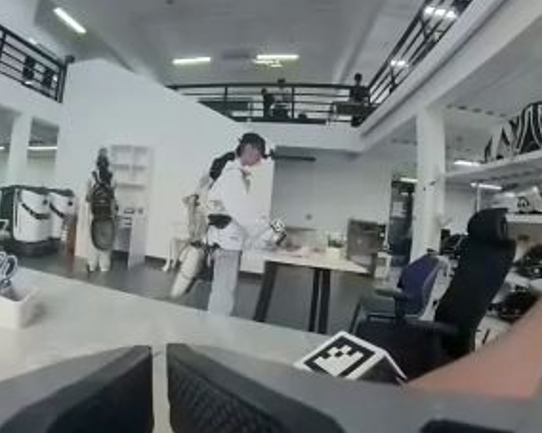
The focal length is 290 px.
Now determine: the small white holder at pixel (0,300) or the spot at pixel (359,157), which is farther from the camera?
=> the spot at pixel (359,157)
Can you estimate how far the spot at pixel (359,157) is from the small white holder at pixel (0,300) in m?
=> roughly 6.60 meters
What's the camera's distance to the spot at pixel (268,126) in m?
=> roughly 5.41 meters
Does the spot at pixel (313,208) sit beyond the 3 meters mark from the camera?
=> yes
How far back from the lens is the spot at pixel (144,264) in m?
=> roughly 4.15 meters
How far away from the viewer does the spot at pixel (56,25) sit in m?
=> roughly 4.69 meters
